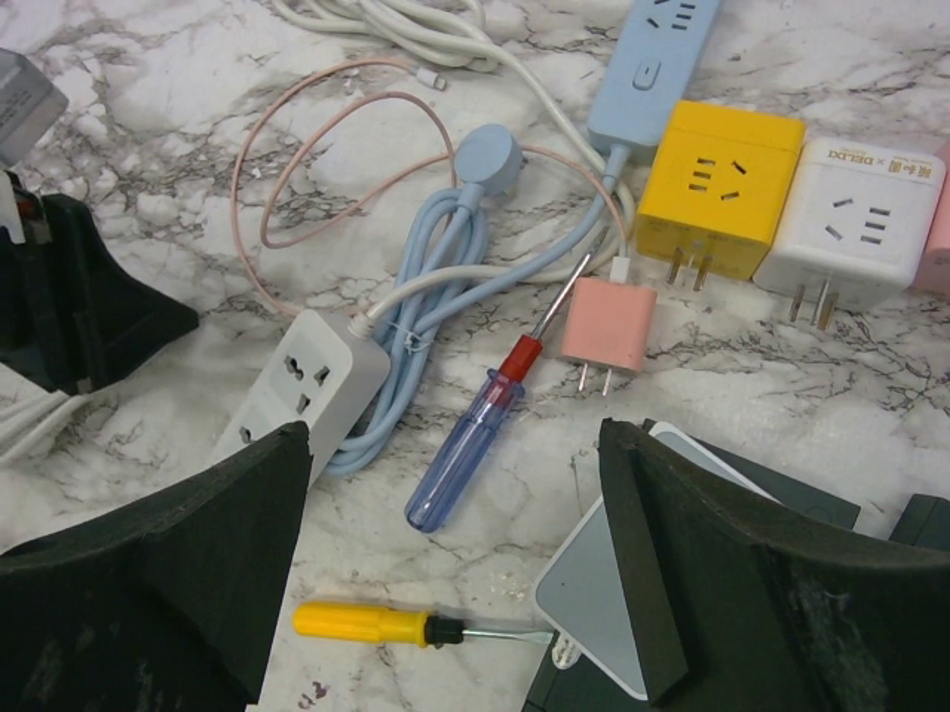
Q1. To make the white power strip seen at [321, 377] bump the plug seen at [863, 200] by a sideways shove, should the shove go rightward or leftward, as the camera sees it?
A1. rightward

Q2. The white power strip would fall on which page of a book spread, right or left, if the image is printed as-is?
A2. left

Q3. Answer true or false: in the wrist camera view, the gripper is to the left of the yellow cube socket.
A3. true

Q4. If the yellow cube socket were nudged toward the picture's centre line, which way would it travel, left or right?
A4. left

